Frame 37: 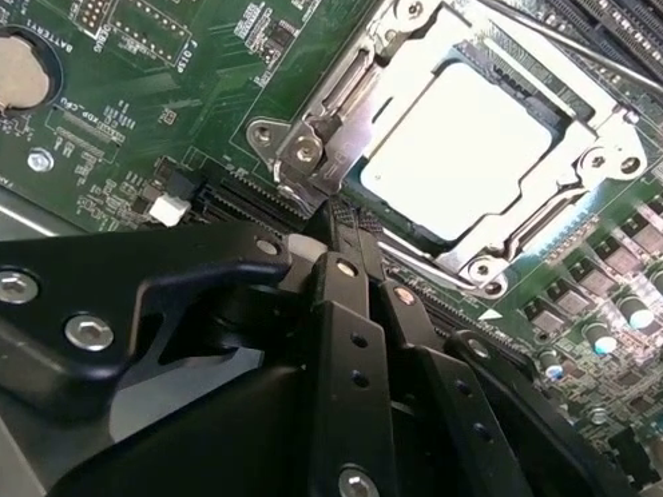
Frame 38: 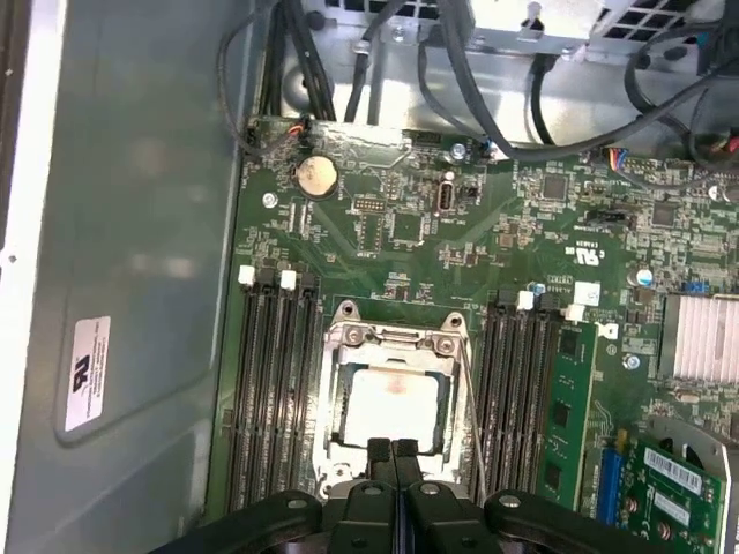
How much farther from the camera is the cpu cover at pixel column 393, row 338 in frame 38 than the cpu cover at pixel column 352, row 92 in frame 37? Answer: 3.4 inches
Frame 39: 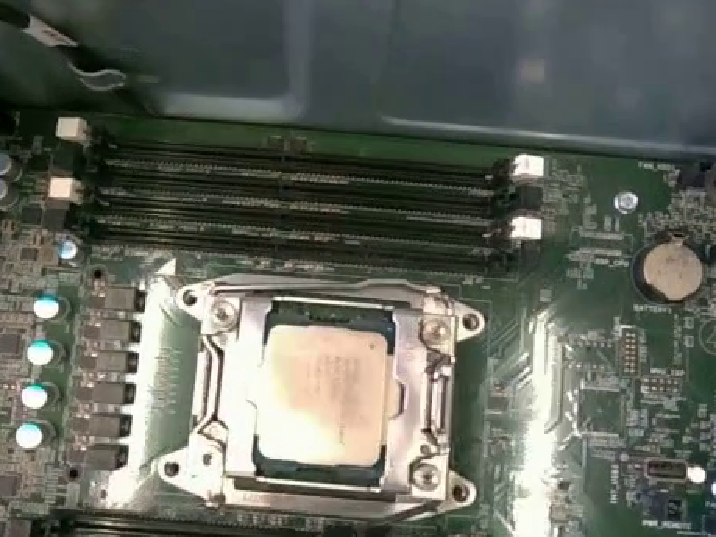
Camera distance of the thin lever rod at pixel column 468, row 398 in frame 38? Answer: approx. 9.2 inches
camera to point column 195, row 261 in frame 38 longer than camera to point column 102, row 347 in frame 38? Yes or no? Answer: yes
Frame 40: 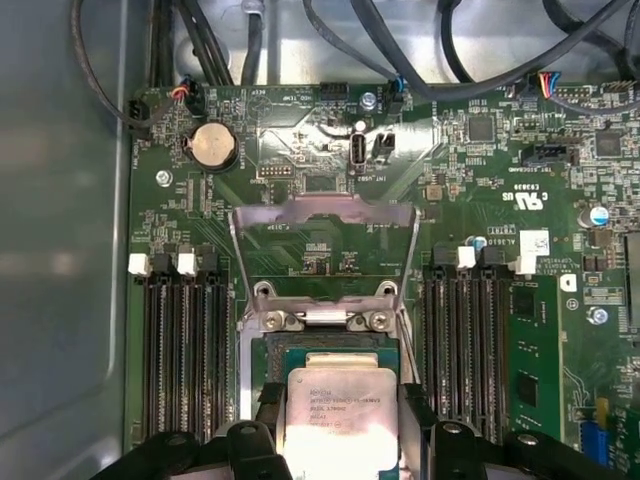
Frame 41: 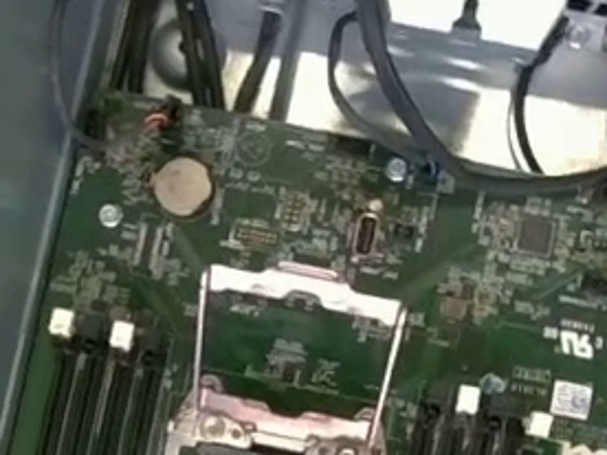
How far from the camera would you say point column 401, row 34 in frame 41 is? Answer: approx. 9.4 inches
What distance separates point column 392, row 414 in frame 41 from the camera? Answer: approx. 11.5 inches
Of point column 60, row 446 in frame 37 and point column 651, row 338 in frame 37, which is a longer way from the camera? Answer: point column 651, row 338 in frame 37
